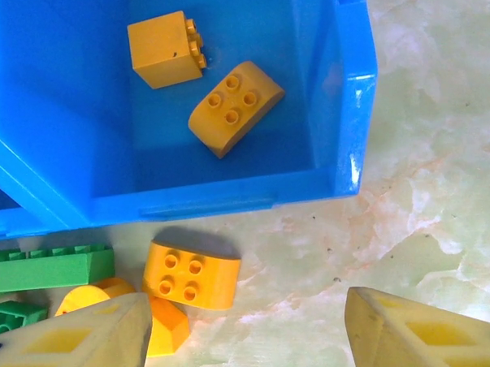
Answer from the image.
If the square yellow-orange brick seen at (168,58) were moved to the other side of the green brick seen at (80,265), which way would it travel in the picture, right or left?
left
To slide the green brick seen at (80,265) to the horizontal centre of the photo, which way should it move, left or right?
right
